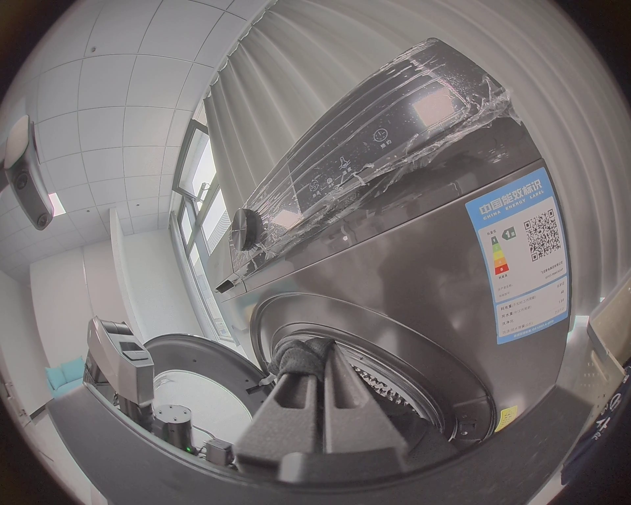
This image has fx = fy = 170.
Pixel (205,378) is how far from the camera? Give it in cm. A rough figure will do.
30 centimeters
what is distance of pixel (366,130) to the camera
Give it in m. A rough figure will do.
0.11 meters
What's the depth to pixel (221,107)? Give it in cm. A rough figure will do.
110 centimeters
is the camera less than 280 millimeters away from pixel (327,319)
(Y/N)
Y
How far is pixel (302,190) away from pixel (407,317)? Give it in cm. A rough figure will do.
15 centimeters
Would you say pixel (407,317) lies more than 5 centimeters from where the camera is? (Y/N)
Y
